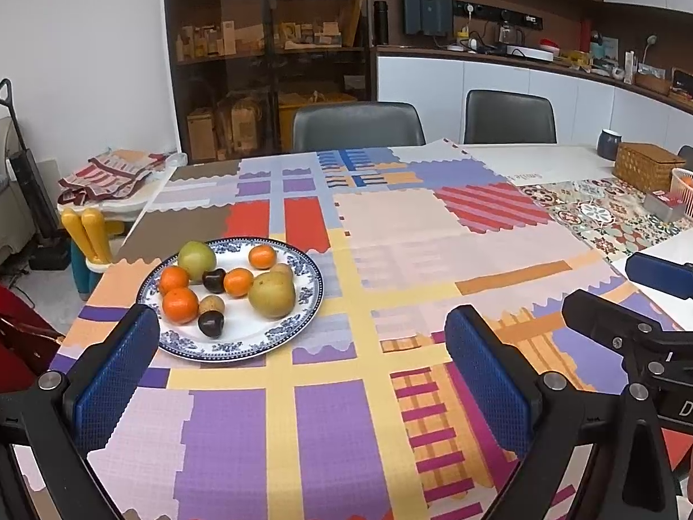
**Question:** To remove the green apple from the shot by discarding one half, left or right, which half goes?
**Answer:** Left.

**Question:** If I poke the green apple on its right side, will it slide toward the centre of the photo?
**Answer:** No.

